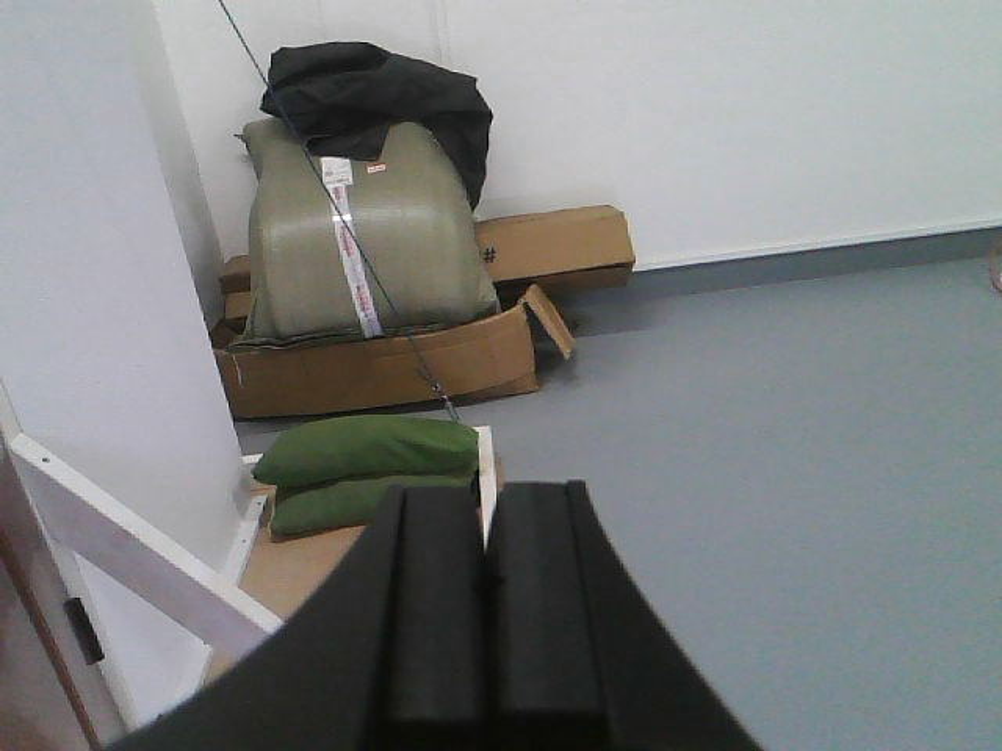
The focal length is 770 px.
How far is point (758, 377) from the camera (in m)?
2.031
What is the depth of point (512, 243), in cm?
222.9
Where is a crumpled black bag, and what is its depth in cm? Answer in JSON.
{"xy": [378, 94], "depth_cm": 201.7}
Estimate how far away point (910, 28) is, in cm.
227.4
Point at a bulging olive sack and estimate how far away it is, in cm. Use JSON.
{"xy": [368, 219], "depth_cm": 191.6}
